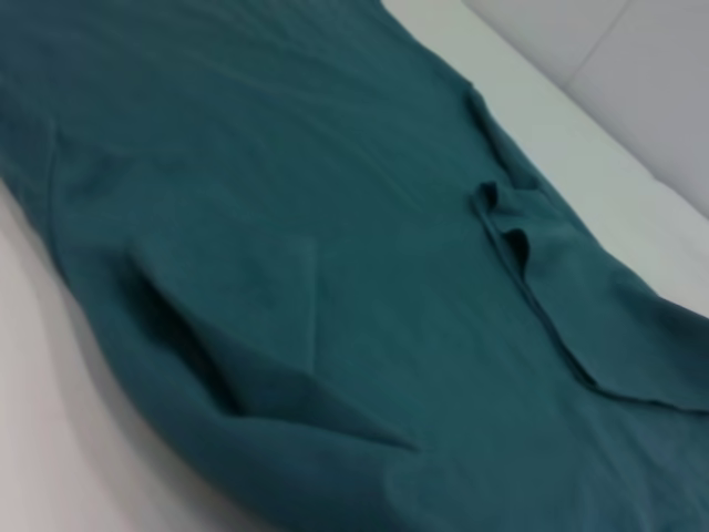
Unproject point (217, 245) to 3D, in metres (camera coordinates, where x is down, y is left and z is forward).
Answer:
(-0.011, 0.055, 0.288)

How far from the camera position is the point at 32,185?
25.7 cm

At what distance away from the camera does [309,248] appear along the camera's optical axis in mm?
322

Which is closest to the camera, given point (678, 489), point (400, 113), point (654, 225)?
point (678, 489)

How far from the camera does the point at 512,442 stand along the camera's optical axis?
0.980 ft

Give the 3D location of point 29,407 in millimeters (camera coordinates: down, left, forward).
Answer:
(39, 90, 193)

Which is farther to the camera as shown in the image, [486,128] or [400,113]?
[486,128]

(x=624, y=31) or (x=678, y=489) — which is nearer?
(x=678, y=489)

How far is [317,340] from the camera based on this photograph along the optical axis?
0.907 ft

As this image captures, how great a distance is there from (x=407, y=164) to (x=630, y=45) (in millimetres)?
605

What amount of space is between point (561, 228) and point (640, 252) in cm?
15.2

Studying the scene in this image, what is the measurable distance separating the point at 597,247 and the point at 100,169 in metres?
0.368

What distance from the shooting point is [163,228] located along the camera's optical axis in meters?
0.275

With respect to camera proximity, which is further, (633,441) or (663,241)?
(663,241)

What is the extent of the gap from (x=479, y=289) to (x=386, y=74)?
27.9cm

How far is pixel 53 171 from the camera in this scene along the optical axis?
0.268 m

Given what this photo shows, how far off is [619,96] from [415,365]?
2.510 feet

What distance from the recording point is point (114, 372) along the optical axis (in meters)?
0.216

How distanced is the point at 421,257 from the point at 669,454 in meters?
0.168

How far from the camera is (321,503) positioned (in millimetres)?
217

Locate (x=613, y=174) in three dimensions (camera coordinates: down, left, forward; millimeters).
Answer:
(-108, -299, 766)

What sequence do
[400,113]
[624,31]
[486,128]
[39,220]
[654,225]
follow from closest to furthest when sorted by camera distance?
[39,220], [400,113], [486,128], [654,225], [624,31]

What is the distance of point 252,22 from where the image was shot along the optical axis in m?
0.515
